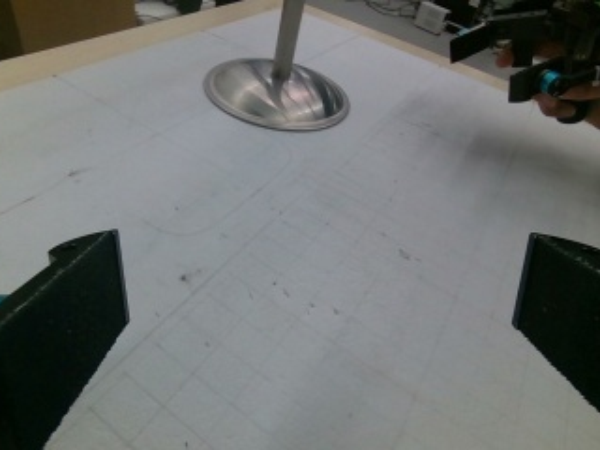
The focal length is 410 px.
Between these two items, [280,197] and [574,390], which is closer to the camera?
[574,390]

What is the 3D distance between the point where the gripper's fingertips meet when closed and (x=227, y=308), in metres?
0.120

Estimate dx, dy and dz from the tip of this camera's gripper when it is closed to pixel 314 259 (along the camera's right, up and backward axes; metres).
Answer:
(0.005, -0.014, -0.145)

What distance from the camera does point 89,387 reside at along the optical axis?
0.574ft

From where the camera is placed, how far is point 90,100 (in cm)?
33.7

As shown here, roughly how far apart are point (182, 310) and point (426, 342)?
0.446 feet

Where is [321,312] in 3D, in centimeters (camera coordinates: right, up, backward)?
(1.2, -4.9, -23.2)

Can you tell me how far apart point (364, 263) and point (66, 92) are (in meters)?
0.289

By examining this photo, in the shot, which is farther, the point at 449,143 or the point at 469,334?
the point at 449,143

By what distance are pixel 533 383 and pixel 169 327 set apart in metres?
0.198

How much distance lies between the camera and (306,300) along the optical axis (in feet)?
0.768

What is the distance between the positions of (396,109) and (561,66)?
15.5cm

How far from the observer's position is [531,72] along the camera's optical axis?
0.310 metres

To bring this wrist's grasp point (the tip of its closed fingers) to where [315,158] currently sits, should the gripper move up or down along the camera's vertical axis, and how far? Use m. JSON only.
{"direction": "up", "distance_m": 0.063}

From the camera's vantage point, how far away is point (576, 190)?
392mm

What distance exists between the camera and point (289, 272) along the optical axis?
0.810ft

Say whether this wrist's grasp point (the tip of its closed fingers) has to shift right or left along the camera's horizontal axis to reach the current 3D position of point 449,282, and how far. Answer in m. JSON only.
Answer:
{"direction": "right", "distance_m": 0.092}

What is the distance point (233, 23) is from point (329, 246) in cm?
40.0

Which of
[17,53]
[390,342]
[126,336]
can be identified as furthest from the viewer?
[17,53]

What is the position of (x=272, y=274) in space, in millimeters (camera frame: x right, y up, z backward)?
(-17, -30, -243)

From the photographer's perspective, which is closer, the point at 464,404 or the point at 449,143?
the point at 464,404

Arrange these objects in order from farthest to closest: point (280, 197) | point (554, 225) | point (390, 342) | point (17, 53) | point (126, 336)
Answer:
point (17, 53) → point (554, 225) → point (280, 197) → point (390, 342) → point (126, 336)

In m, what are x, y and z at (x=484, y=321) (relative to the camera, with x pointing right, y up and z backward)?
(0.112, -0.059, -0.252)

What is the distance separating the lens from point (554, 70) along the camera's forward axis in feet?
1.030

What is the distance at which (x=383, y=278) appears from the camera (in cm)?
26.0

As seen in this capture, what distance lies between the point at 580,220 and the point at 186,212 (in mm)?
326

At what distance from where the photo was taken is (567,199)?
37.7cm
